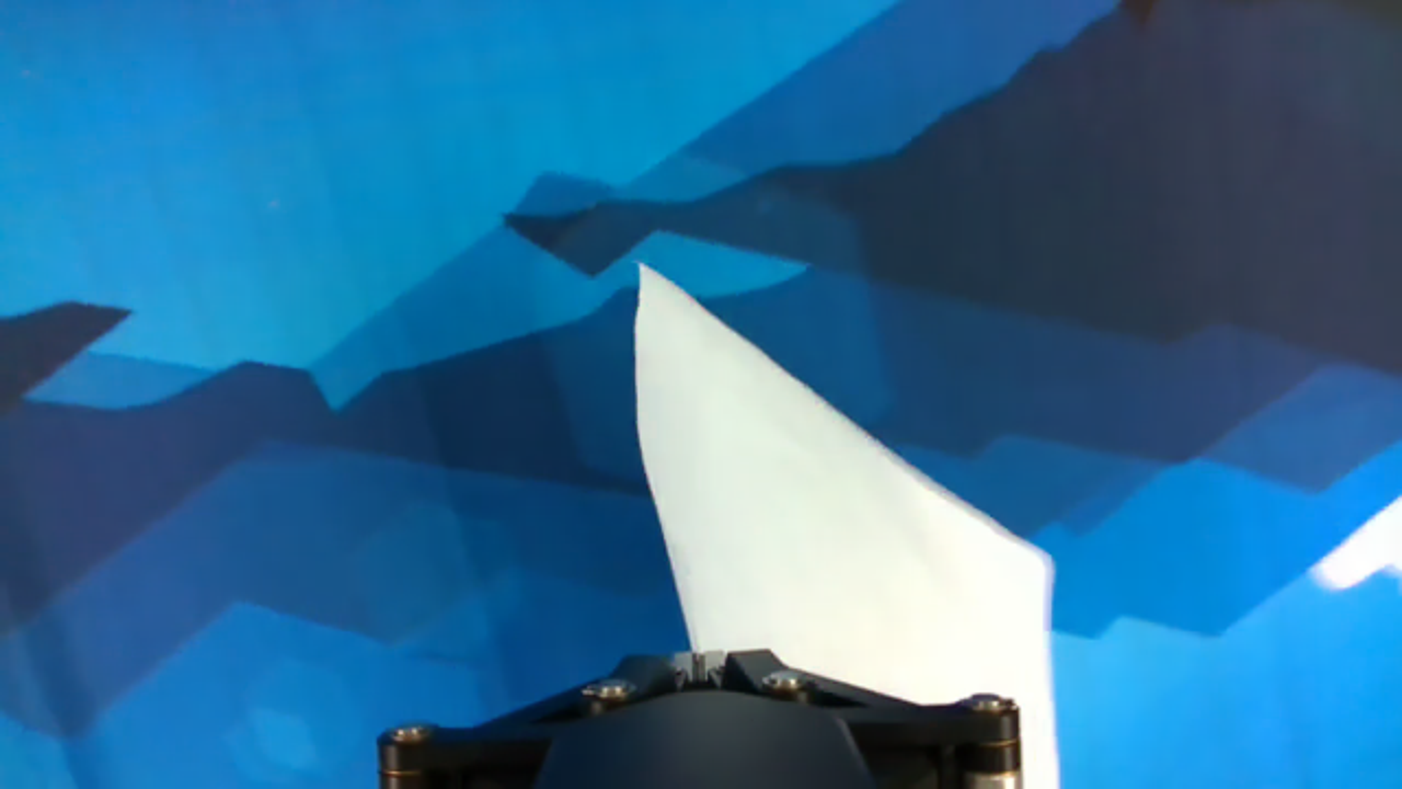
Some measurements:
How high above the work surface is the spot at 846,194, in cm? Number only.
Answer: 0.0
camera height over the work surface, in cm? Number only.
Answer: 50.4
